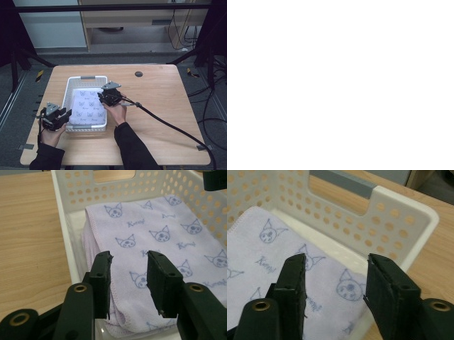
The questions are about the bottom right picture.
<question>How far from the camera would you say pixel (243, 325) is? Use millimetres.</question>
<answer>59 mm</answer>
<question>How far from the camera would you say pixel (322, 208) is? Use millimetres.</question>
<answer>250 mm</answer>
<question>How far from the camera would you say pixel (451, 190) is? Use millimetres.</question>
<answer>1541 mm</answer>
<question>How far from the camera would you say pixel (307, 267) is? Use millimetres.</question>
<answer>184 mm</answer>
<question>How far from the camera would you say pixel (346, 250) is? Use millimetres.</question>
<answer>255 mm</answer>
